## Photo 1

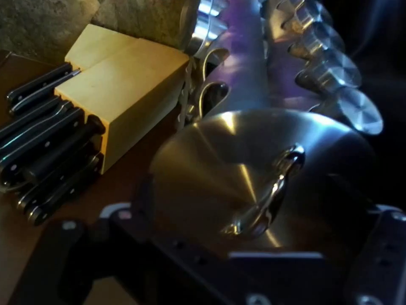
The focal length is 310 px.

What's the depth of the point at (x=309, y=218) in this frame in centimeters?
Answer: 25.3
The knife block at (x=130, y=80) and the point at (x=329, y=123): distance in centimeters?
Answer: 31.2
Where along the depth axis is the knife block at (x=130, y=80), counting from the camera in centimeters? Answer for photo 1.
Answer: 44.2
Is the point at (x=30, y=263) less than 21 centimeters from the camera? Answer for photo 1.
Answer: yes
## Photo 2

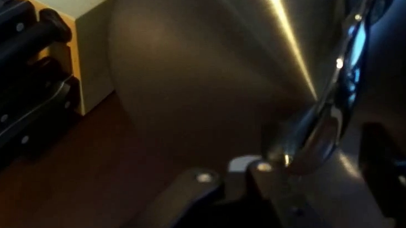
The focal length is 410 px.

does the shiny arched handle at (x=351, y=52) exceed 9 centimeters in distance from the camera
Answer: yes
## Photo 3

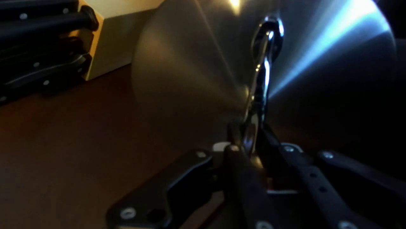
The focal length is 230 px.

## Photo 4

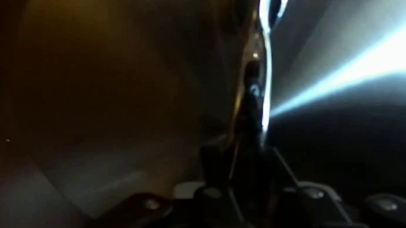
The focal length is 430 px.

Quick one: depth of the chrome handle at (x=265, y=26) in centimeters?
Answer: 14.6
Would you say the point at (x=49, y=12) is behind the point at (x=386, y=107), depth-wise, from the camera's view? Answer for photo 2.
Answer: yes
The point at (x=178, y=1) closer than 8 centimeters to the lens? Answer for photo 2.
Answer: no
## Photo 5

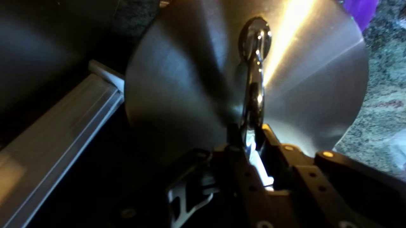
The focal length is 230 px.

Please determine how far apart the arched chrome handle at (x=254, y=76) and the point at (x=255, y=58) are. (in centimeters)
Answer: 1.1
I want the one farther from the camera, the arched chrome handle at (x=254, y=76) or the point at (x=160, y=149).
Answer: point at (x=160, y=149)
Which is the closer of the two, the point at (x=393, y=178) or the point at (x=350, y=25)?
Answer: point at (x=393, y=178)
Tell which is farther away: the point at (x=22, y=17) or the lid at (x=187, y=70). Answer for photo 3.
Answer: point at (x=22, y=17)
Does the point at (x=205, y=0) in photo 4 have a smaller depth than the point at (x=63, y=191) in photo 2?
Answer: yes
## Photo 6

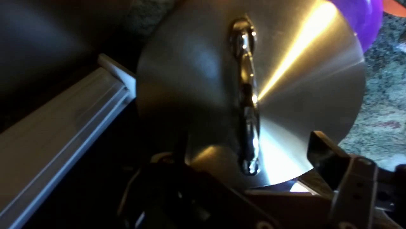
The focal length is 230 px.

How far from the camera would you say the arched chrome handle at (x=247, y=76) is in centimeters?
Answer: 16.0
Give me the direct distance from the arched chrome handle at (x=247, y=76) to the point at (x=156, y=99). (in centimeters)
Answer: 7.5
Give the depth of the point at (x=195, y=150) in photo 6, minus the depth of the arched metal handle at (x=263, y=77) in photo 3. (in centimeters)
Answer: 5.7
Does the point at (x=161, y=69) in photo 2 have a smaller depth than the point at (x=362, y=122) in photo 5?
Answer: yes
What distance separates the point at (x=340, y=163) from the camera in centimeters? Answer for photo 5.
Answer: 11.1
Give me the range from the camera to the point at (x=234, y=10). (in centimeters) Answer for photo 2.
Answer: 14.5
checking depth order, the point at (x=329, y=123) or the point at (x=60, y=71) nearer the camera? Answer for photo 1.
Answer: point at (x=329, y=123)
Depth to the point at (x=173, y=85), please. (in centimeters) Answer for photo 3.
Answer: 17.2
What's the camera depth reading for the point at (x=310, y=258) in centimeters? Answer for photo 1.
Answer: 9.9
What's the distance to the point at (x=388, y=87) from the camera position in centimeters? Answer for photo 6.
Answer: 51.3
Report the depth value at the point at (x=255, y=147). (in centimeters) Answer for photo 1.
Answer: 21.8
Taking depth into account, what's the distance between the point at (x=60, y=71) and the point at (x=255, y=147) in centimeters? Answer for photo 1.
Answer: 32.5
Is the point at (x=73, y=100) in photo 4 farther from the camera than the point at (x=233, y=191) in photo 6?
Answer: yes
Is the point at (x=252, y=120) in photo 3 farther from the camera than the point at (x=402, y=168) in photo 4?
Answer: no
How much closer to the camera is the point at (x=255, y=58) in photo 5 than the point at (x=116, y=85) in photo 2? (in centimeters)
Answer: 4.3
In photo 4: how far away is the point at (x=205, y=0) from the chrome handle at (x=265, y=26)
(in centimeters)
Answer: 2.2
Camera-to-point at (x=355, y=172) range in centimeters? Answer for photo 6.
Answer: 10.2
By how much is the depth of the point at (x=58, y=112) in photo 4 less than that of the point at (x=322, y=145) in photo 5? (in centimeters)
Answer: 2.7
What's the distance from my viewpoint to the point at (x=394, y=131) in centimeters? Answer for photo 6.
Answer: 56.8
